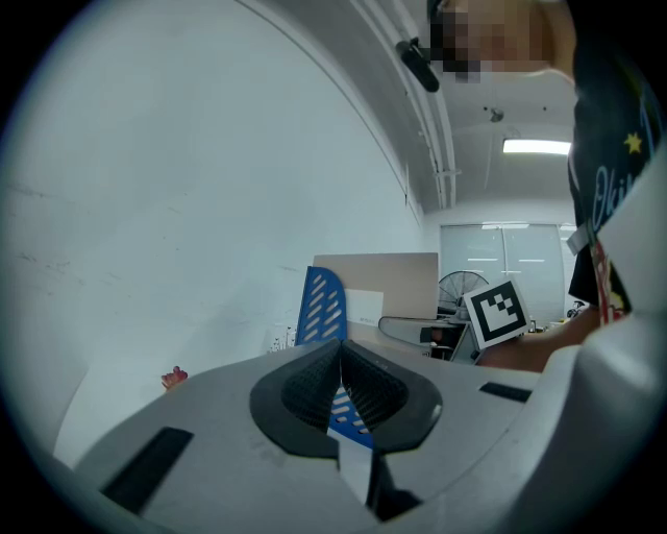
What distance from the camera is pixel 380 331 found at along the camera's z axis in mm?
232

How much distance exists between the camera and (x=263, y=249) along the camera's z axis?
1.405ft

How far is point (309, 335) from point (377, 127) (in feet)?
5.254

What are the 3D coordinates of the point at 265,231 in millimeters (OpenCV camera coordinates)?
(-202, -101, 431)

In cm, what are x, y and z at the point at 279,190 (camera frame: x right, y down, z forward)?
(-17.3, -23.9, 45.5)

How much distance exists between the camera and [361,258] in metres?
0.282

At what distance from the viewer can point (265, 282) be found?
0.436 meters

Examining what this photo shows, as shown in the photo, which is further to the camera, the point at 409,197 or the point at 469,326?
the point at 409,197

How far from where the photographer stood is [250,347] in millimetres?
390

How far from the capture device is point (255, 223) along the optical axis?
406 mm

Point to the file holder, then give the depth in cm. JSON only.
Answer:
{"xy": [322, 306], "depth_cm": 29.9}

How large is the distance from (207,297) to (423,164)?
123.22 inches

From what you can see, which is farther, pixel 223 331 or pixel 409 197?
pixel 409 197

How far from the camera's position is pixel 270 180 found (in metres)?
0.427

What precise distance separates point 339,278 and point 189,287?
340mm

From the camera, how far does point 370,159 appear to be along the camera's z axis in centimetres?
92.9

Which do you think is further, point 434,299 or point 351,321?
point 351,321

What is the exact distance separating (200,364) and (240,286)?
231mm
